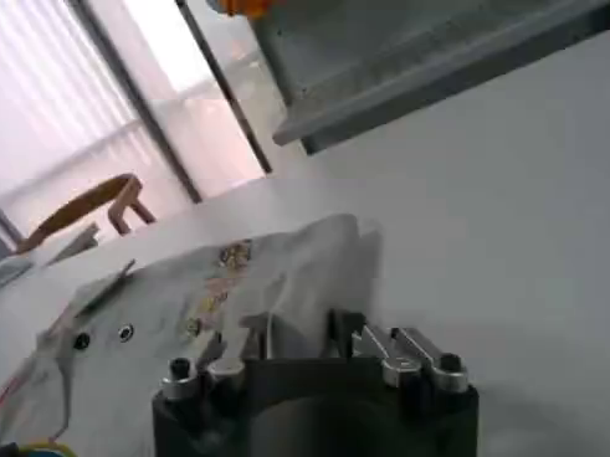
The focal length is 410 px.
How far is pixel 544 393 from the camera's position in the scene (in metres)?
0.159

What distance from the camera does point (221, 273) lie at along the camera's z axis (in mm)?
355

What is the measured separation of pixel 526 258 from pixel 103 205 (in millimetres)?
2157

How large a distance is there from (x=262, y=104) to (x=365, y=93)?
12.05 inches

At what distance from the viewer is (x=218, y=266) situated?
0.367 m

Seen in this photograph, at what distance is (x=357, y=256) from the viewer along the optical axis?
0.992ft

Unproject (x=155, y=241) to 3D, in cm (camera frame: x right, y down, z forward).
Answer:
(-21.1, 1.8, 57.3)

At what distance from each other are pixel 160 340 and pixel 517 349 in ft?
0.793

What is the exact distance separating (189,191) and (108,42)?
2.339ft

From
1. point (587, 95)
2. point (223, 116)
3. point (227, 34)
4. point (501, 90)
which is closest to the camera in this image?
point (587, 95)

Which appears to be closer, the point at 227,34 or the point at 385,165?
the point at 385,165

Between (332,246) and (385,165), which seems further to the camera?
(385,165)

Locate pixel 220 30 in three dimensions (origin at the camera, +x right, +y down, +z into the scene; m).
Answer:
(-0.275, -0.639, 1.328)

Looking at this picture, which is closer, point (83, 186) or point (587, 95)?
point (587, 95)

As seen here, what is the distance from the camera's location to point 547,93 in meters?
0.395

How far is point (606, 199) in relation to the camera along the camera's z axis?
9.30 inches

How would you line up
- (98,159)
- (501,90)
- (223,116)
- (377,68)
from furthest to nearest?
1. (98,159)
2. (223,116)
3. (377,68)
4. (501,90)

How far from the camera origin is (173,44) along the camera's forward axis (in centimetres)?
165.6

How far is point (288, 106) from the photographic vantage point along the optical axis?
1.442m

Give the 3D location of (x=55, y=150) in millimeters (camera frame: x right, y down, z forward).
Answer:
(-1267, -393, 2037)

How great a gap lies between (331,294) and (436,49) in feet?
3.368

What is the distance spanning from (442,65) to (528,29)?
7.36 inches

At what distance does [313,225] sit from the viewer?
1.119 ft
